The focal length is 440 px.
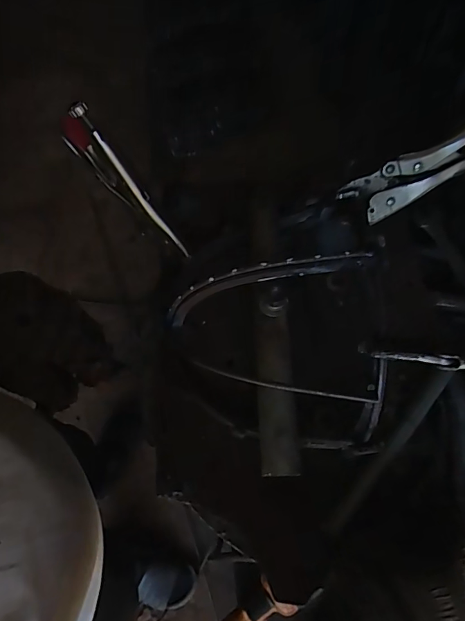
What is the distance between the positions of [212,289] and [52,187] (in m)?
1.530

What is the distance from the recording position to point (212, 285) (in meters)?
0.366

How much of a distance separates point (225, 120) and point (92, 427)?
123.2 cm

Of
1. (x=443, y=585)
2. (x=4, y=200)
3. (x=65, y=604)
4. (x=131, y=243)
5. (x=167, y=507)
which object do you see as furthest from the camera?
(x=4, y=200)

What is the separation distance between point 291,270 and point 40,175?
1.643 metres

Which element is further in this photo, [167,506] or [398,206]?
[167,506]

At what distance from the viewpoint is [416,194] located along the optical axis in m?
0.391

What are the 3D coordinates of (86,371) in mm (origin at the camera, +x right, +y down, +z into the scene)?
(-127, 53, 379)

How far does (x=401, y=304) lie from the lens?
1.542 feet

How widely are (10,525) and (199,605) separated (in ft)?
3.351

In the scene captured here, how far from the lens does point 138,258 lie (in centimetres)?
147.0

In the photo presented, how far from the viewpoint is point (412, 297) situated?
1.553 ft

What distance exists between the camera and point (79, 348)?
1.204ft

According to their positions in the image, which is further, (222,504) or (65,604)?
(222,504)

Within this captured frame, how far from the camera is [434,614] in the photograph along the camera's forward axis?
28.6 centimetres

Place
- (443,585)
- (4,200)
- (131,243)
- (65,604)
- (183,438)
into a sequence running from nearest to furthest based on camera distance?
(65,604) → (443,585) → (183,438) → (131,243) → (4,200)

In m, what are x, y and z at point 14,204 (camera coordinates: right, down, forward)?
(-0.840, -0.407, 1.682)

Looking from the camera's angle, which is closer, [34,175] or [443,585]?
[443,585]

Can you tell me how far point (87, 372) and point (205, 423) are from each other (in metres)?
0.116

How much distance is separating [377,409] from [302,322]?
0.475ft

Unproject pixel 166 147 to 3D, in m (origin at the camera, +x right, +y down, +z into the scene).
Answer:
(-0.276, -0.677, 1.820)

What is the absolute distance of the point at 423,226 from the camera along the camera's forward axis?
526 mm

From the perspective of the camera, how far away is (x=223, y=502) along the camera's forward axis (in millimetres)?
379
